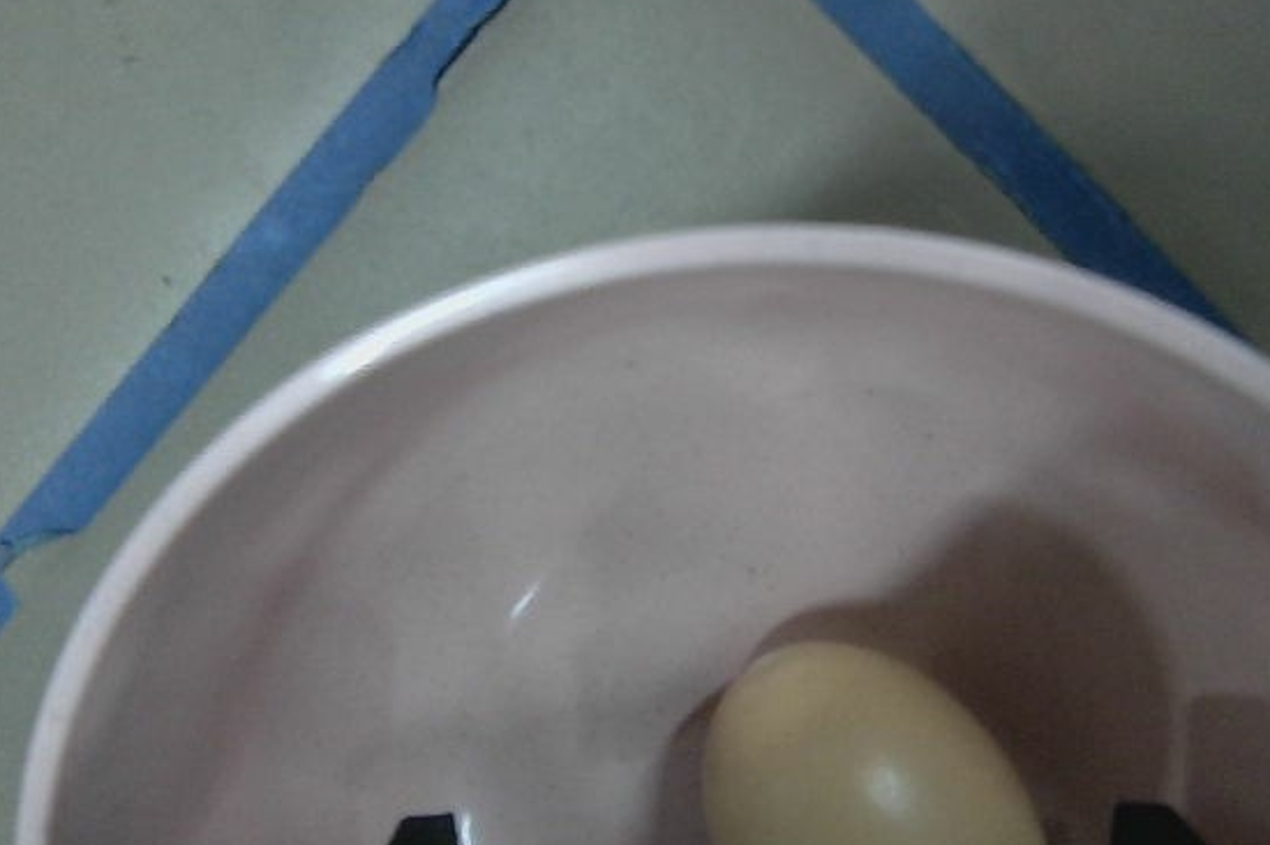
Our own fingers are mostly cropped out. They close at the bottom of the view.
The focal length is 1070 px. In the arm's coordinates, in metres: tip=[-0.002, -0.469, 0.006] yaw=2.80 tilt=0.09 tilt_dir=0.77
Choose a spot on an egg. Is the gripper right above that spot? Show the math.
Egg: at (876, 832)
Spot straight below the gripper: (777, 840)
Gap right in the picture ~ 0.012 m
Gap up in the picture ~ 0.013 m
Picture right, in the arm's axes = (cos(yaw), sin(yaw)) = (cos(2.80), sin(2.80)) = (-0.942, 0.335)
Picture up, in the arm's axes = (-sin(yaw), cos(yaw)) = (-0.335, -0.942)
Move = gap right * picture right + gap up * picture up = 0.012 * (-0.942, 0.335) + 0.013 * (-0.335, -0.942) = (-0.016, -0.008) m
New position = tip + move = (-0.002, -0.469) + (-0.016, -0.008) = (-0.018, -0.477) m
Length of the move = sqrt((-0.016)**2 + (-0.008)**2) = 0.018 m
Lined up (within 0.02 m)? 0.018 < 0.02, so yes
